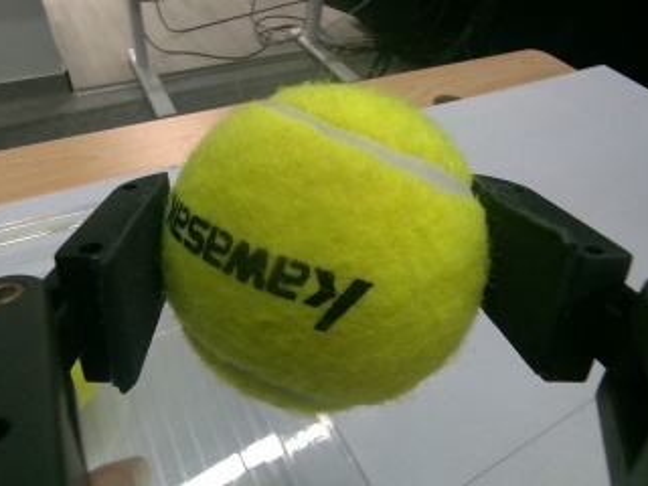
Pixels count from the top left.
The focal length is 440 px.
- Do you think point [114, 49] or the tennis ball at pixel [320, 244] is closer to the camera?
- The tennis ball at pixel [320, 244].
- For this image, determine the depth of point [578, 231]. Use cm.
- 8.5 cm.
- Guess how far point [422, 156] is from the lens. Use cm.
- 8.8 cm.
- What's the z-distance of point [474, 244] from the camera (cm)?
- 9.1 cm.
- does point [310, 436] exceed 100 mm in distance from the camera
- Yep.
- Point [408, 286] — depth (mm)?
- 82 mm.
